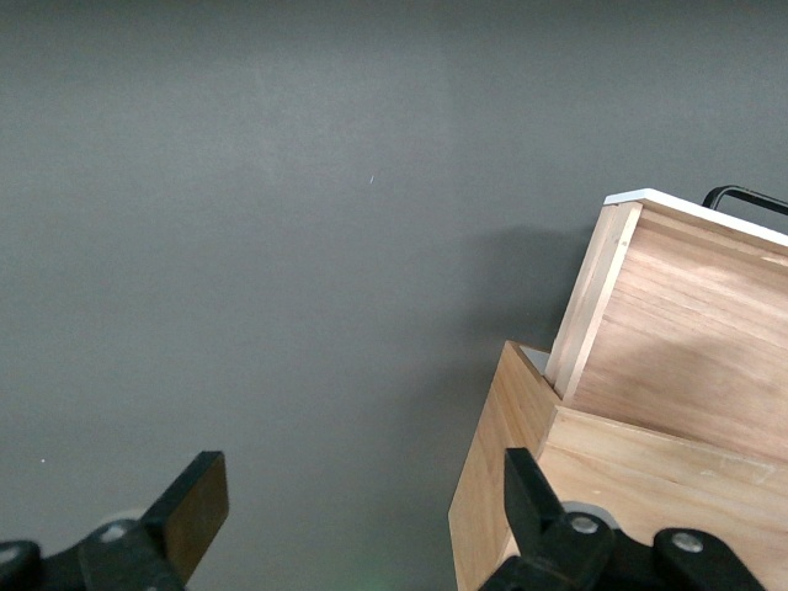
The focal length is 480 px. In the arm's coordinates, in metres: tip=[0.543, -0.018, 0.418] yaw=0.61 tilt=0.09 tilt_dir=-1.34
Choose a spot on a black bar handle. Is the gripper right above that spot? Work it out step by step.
Black bar handle: pixel (731, 191)
Where the gripper would land: (401, 291)
Gap right in the image ≈ 0.301 m
Gap up in the image ≈ 0.107 m
Image right, in the arm's axes = (cos(yaw), sin(yaw)) = (cos(0.61), sin(0.61)) = (0.820, 0.573)
Image up, in the arm's axes = (-sin(yaw), cos(yaw)) = (-0.573, 0.820)
Move = gap right · image right + gap up · image up = 0.301 · (0.820, 0.573) + 0.107 · (-0.573, 0.820) = (0.186, 0.260) m
Goal = tip + move = (0.543, -0.018) + (0.186, 0.260) = (0.729, 0.242) m
Distance to move = √(0.186² + 0.260²) = 0.320 m
Lined up (within 0.02 m)? 0.320 ≥ 0.02, so no
